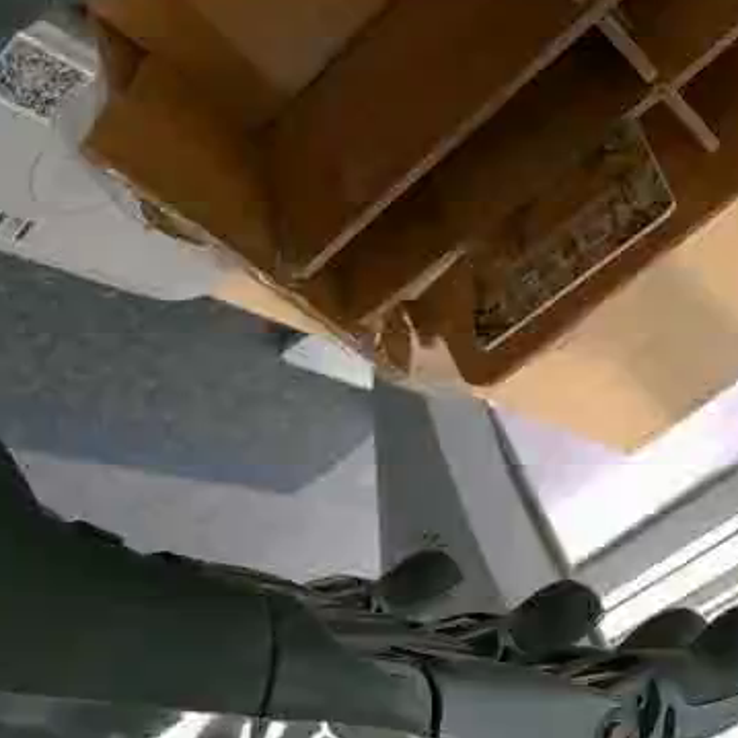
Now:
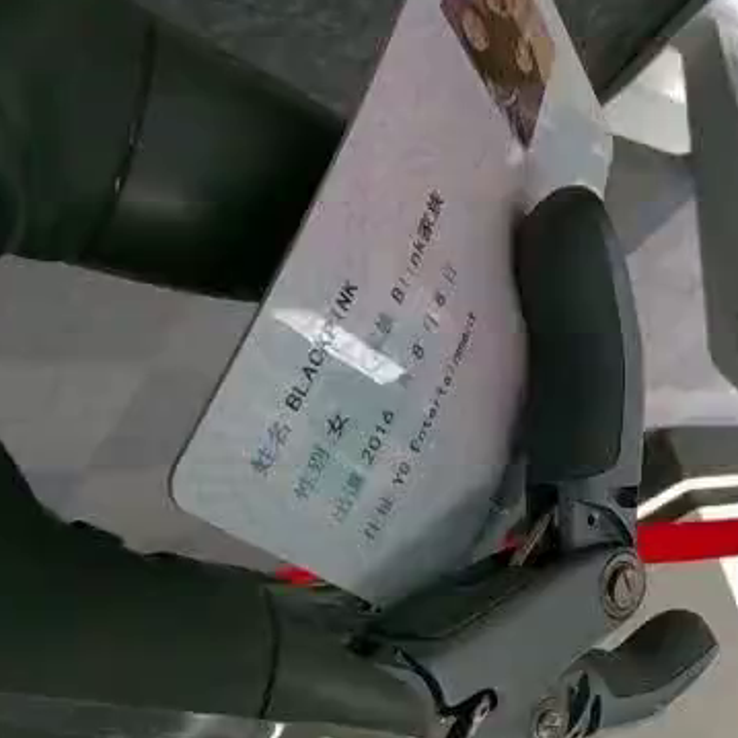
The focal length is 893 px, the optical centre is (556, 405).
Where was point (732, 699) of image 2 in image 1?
out of view
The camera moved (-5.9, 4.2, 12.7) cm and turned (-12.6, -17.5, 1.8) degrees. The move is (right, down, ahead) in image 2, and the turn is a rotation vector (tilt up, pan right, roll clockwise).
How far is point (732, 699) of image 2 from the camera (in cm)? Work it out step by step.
Match in image 1: out of view, so can't triangulate
Depth ≈ 306.1 cm
